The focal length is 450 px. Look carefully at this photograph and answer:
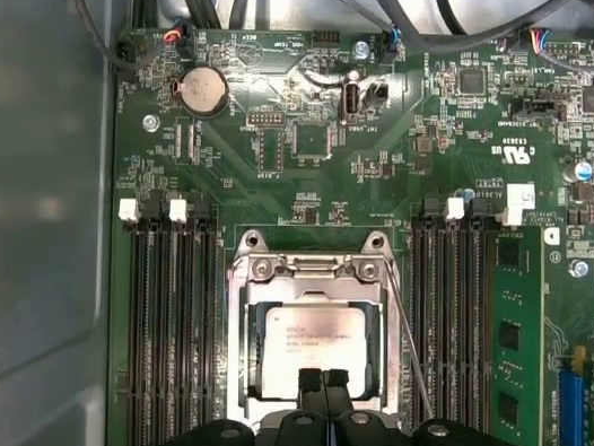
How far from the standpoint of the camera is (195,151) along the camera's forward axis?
7.89 inches

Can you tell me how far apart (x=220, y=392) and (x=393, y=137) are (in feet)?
0.449

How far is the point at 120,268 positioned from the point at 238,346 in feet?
0.204

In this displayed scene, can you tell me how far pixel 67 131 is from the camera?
16.3 cm

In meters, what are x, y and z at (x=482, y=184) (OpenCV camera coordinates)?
(0.085, -0.017, 0.203)

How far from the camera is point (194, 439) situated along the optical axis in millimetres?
103

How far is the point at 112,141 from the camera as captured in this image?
20.0 cm

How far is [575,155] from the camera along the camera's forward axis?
8.05 inches

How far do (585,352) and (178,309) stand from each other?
0.577 feet

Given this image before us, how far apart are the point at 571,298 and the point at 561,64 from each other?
0.104 m

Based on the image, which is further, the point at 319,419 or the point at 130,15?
the point at 130,15

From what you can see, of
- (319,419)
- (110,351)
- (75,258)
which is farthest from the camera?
(110,351)

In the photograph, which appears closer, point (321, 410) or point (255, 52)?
point (321, 410)

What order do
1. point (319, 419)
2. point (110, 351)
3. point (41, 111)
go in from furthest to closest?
1. point (110, 351)
2. point (41, 111)
3. point (319, 419)

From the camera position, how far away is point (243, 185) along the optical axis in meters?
0.200

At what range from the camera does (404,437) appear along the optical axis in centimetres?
10.7

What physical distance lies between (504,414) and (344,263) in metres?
0.091

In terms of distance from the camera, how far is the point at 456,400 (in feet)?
0.648

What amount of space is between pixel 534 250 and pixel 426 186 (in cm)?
5.3

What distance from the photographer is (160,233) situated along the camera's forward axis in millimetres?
194

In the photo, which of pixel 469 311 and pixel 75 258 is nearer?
pixel 75 258

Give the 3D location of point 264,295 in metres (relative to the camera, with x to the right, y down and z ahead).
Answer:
(-0.014, 0.031, 0.193)

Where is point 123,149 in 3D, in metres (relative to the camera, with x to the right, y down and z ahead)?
(-0.078, -0.033, 0.200)
